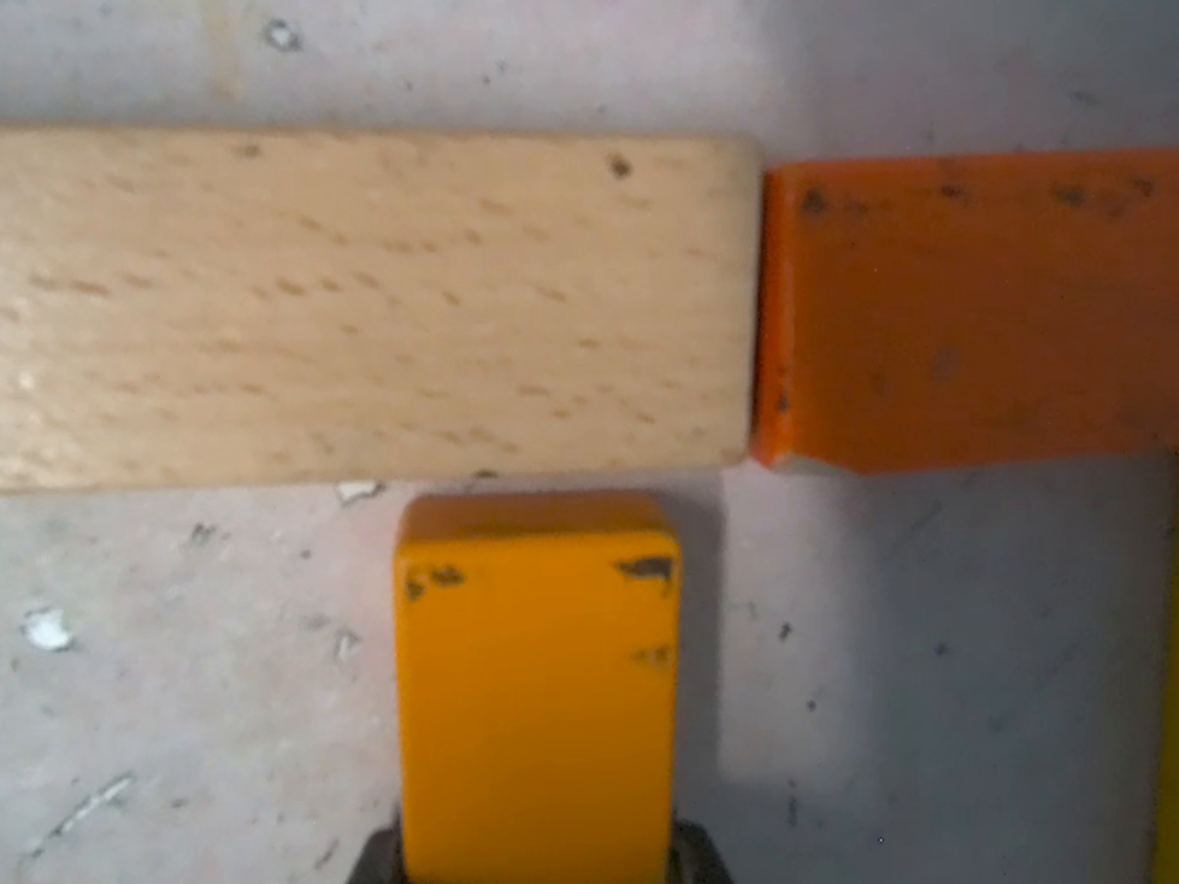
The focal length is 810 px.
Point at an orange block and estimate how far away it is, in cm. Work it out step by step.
Position in the image: (1025, 305)
Endpoints: (1155, 151), (1168, 448)
Apparent size = sqrt((1168 - 1155)**2 + (448 - 151)**2) = 297 px
Real size ~ 2.9 cm
Depth = focal length * real size / apparent size = 810 * 2.9 / 297 = 7.9 cm
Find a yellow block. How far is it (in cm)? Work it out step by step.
Position in the image: (535, 587)
Endpoints: (404, 794), (670, 794)
Apparent size = 670 - 404 = 266 px
Real size ~ 2.7 cm
Depth = focal length * real size / apparent size = 810 * 2.7 / 266 = 8.2 cm
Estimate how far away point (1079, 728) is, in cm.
10.9
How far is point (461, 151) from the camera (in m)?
0.073
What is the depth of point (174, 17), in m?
0.080
